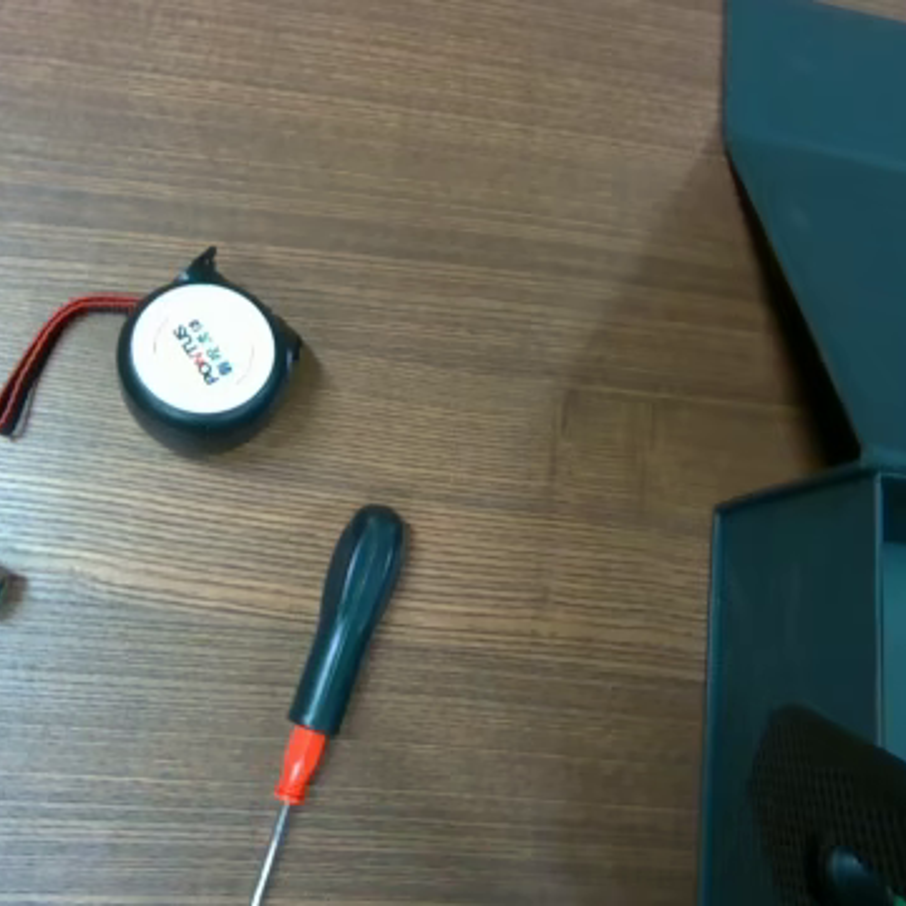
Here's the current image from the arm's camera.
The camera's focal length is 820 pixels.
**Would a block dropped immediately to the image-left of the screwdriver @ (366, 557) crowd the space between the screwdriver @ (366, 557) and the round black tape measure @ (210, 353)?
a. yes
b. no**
a

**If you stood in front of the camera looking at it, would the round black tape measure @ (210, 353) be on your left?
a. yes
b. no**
b

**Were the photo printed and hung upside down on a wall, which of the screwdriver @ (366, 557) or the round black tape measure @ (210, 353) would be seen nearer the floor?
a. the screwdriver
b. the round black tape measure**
b

